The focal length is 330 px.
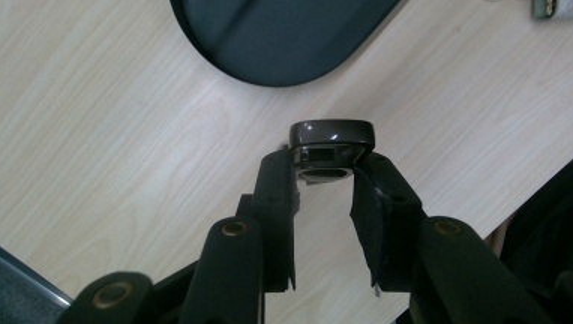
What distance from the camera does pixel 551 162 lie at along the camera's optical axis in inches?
10.64

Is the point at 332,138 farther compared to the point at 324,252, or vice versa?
the point at 324,252

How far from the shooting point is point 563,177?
32.4cm

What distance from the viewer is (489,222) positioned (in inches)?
11.14

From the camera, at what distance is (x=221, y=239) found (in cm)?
6.9

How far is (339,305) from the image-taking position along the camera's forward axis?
0.305m

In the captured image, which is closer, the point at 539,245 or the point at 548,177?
the point at 548,177

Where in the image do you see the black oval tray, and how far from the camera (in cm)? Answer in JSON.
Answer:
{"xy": [275, 21], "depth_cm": 25.2}

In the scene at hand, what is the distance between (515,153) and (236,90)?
240mm

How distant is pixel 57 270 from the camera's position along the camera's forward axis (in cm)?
30.3

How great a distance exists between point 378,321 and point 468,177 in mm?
158

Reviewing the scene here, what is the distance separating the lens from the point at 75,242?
296mm

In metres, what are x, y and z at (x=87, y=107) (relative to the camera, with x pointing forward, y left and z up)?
(0.270, 0.164, 0.045)

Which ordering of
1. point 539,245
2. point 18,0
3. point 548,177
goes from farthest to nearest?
point 539,245 → point 548,177 → point 18,0

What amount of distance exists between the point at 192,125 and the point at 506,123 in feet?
0.855

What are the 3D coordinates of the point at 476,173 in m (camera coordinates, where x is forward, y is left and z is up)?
(0.274, -0.163, -0.010)

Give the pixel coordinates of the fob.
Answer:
(332, 135)

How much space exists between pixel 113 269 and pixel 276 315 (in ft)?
0.515

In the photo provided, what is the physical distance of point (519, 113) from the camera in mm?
263
